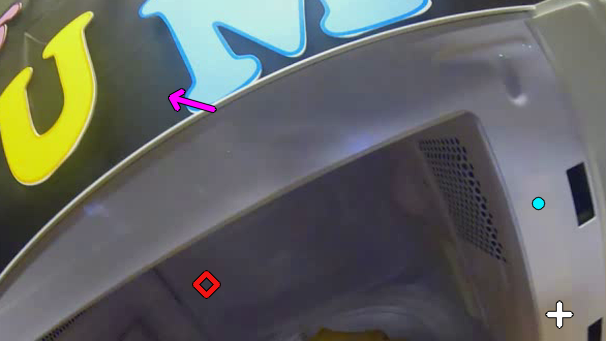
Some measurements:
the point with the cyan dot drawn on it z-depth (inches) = 3.3
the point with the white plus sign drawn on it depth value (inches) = 3.3
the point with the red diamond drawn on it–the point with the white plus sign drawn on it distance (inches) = 11.1
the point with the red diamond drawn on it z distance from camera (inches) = 11.4
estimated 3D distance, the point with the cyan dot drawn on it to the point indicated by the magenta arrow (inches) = 18.0
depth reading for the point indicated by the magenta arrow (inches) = 17.4
